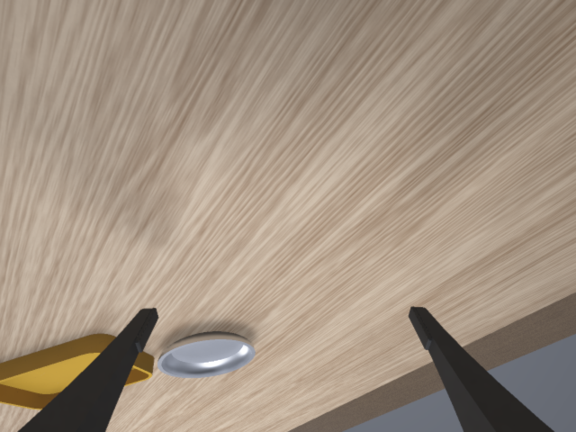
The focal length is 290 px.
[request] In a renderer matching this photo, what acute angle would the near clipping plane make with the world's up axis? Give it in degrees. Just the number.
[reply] 44
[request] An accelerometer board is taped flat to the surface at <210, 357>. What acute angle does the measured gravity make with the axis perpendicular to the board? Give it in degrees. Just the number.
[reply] 1
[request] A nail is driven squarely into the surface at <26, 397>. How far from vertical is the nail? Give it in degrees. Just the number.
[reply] 90
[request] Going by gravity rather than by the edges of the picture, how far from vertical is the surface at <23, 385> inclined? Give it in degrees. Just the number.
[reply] 88
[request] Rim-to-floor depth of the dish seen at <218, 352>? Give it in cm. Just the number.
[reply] 0.8
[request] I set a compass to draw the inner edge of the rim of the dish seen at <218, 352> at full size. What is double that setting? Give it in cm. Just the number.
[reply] 6.4
